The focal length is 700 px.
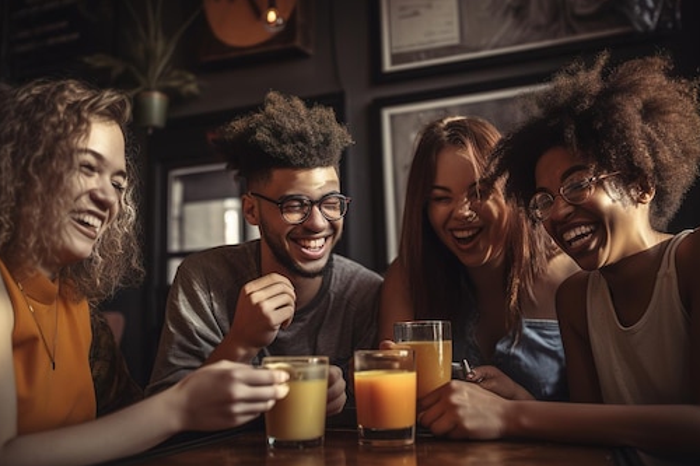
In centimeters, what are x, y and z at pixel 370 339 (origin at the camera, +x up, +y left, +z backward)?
(-33, -6, -215)

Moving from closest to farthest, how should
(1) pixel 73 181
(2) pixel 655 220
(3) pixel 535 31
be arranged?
(1) pixel 73 181 < (2) pixel 655 220 < (3) pixel 535 31

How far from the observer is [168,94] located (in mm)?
4018

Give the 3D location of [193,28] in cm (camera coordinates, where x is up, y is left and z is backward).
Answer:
(120, 92, -415)

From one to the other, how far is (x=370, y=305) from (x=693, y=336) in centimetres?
106

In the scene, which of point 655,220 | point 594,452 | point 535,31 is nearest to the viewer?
point 594,452

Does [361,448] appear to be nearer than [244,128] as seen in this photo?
Yes

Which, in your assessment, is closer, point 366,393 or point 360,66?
point 366,393

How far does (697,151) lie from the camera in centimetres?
167

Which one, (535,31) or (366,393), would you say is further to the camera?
(535,31)

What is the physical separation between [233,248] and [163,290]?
1790 millimetres

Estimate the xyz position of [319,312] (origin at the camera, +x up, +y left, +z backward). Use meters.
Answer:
(-0.25, 0.10, -2.22)

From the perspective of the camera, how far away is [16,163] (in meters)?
1.41

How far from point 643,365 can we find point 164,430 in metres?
1.01

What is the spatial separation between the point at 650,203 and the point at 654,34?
68.6 inches

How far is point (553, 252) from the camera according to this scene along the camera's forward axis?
218 centimetres

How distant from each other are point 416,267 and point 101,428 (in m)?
1.21

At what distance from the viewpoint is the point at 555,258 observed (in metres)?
2.17

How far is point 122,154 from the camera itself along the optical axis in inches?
59.9

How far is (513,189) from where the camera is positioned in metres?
1.84

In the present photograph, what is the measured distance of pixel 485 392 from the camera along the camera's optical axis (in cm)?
132

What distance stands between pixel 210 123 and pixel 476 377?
9.00 ft

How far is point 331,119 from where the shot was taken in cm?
224
